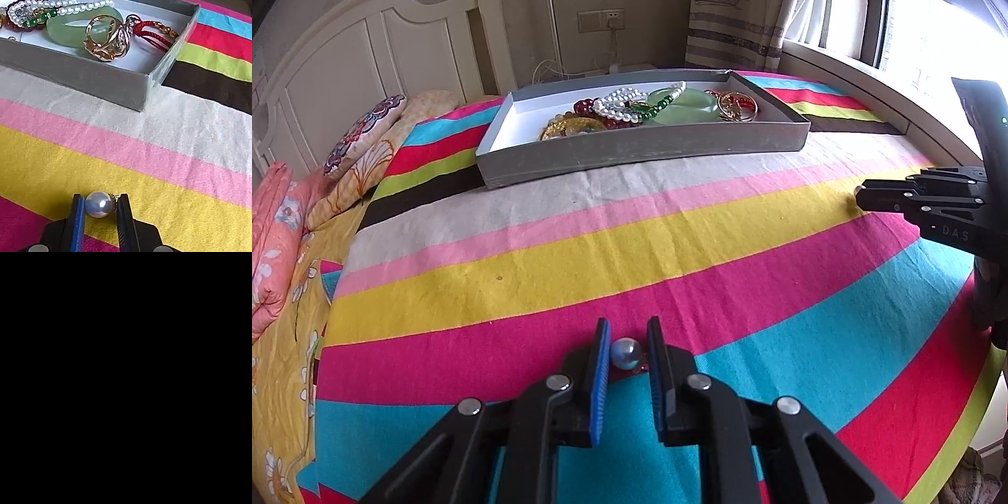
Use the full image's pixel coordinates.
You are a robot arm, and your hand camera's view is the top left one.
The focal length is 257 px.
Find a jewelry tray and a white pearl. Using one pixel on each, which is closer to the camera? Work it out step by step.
Jewelry tray: pixel (56, 65), depth ≈ 18.0 cm
White pearl: pixel (99, 205), depth ≈ 12.0 cm
Depths: 12.0 < 18.0
Answer: white pearl
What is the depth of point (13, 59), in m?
0.200
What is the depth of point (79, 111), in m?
0.176
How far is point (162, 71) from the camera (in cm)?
17.7
